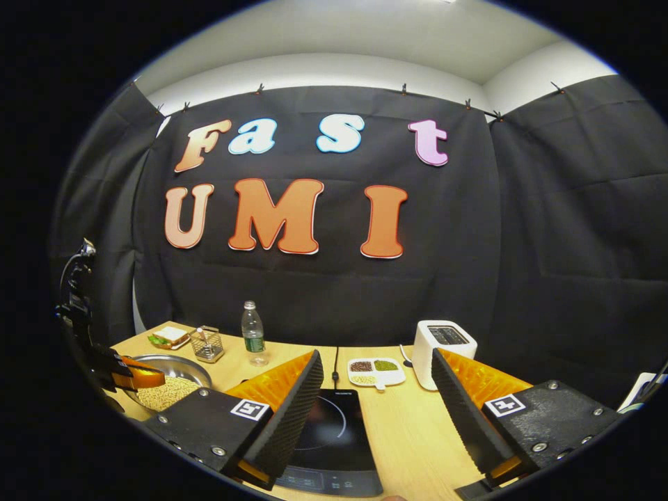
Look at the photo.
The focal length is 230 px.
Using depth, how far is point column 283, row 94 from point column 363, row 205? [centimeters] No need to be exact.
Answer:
83
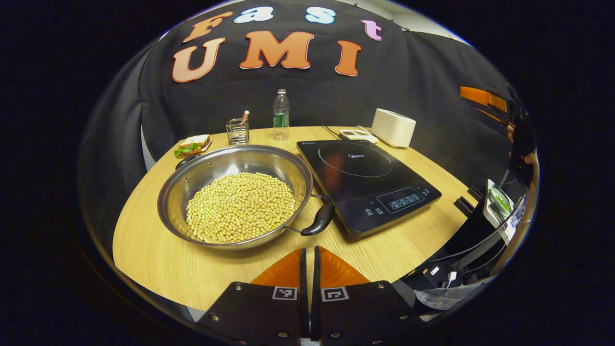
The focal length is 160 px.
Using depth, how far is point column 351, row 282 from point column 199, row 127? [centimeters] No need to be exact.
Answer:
98
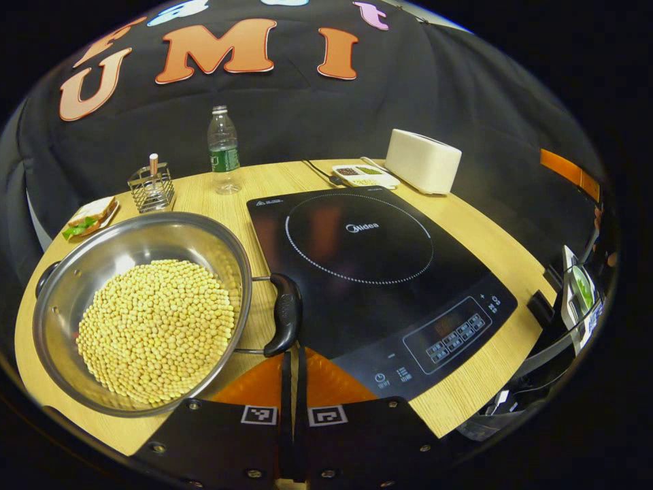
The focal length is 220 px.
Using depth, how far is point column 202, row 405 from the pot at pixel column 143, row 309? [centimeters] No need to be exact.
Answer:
19
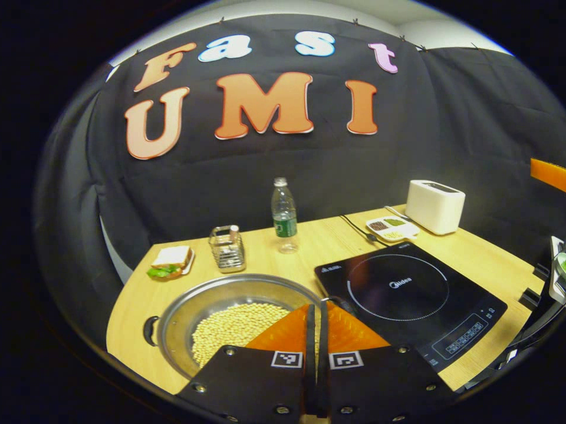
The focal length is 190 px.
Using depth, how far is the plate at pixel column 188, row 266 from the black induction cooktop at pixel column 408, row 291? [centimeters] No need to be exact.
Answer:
55
